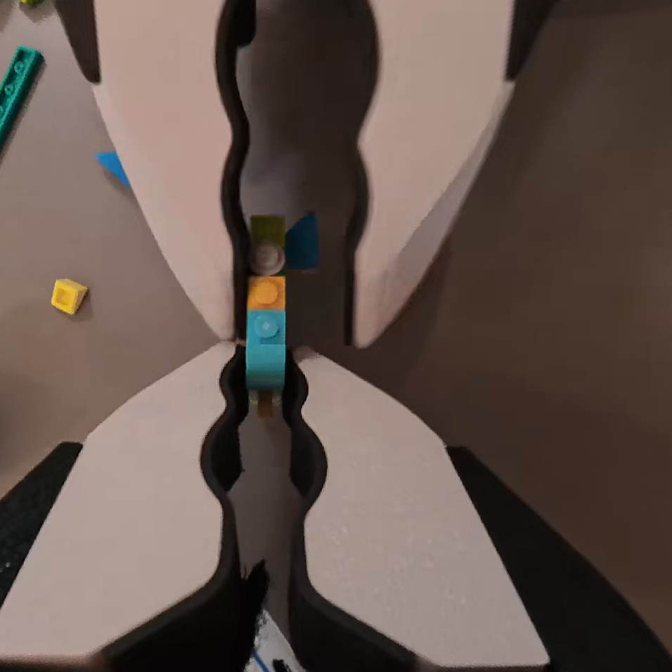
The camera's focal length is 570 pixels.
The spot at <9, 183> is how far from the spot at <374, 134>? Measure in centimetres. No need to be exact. ~13 centimetres
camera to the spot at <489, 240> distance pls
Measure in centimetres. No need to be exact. ~18 centimetres
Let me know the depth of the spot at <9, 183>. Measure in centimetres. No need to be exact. ~18 centimetres
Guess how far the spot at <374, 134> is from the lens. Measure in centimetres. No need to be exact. ~11 centimetres
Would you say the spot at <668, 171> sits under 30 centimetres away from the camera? Yes
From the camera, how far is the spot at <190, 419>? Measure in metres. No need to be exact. ~0.10 metres
